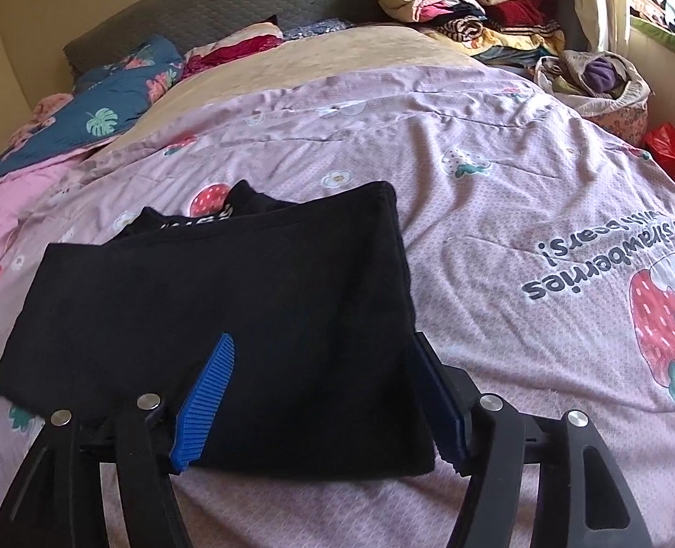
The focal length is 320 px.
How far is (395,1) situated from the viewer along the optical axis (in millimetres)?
1103

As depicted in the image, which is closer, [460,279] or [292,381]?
[292,381]

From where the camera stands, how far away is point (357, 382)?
0.521ft

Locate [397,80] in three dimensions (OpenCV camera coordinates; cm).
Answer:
(11.1, -33.9, 48.7)

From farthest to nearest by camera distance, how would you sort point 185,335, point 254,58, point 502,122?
point 254,58, point 502,122, point 185,335

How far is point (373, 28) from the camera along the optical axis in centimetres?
115.3

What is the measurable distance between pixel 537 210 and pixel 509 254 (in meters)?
0.064

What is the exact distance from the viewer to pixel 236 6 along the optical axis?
1274 millimetres

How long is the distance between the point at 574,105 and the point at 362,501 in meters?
1.367

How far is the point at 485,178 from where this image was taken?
0.894 feet

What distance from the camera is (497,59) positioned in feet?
3.572

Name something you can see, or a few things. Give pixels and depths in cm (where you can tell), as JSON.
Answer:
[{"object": "bag", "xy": [600, 81]}, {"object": "headboard", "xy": [228, 2], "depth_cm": 125.4}]

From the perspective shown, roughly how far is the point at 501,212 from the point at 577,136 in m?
0.224

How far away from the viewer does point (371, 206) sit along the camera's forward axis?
0.794 feet

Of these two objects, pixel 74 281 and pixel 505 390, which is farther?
pixel 74 281

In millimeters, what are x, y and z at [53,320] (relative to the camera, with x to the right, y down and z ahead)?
(-278, 51, 223)

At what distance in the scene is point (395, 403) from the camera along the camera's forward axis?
0.148m

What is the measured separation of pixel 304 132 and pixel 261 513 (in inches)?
17.24
